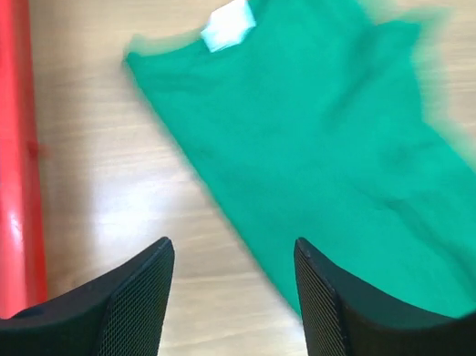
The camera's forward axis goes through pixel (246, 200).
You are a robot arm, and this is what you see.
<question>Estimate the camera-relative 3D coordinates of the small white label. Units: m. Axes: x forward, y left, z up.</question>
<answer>(0.319, 0.014, 0.160)</answer>
